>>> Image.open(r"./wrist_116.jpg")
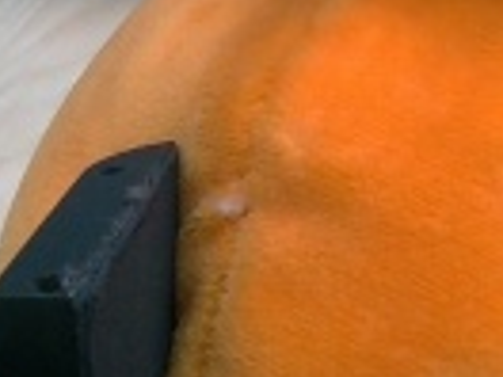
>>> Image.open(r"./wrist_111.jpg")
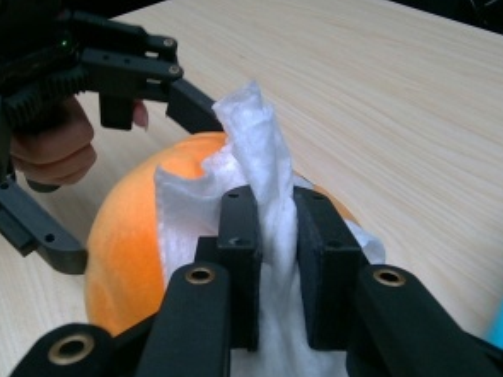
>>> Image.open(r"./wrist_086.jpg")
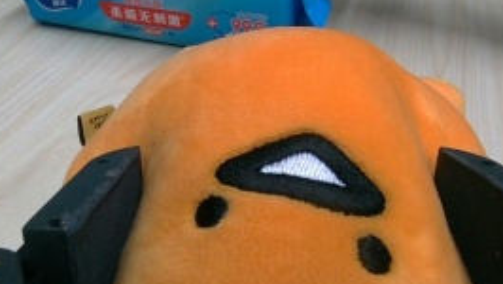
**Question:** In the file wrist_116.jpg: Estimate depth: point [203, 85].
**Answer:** ~9.4 cm

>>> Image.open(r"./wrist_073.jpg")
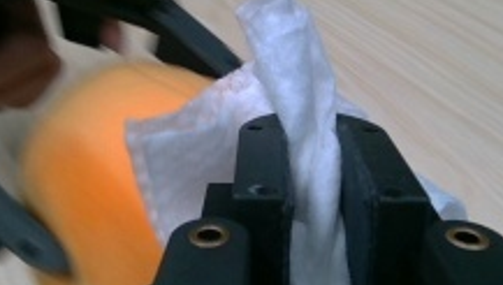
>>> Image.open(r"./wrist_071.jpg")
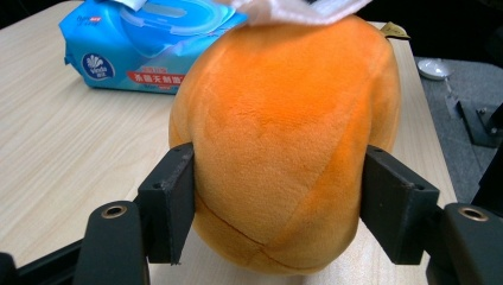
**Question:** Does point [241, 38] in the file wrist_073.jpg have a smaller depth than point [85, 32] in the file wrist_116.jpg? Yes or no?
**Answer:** no

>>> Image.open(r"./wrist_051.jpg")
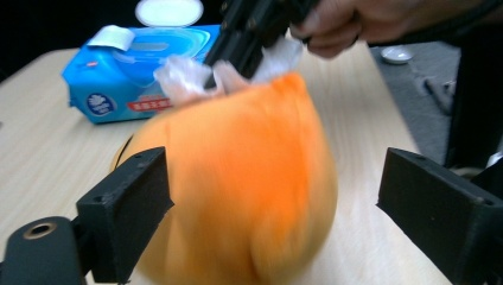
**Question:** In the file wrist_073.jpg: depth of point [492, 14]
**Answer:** ~32.9 cm

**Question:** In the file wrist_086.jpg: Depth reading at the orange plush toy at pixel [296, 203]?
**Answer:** ~7.5 cm

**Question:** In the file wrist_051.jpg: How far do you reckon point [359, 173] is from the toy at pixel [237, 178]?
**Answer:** ~14.1 cm

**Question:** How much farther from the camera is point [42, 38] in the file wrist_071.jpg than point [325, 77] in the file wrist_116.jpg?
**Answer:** 29.1 cm

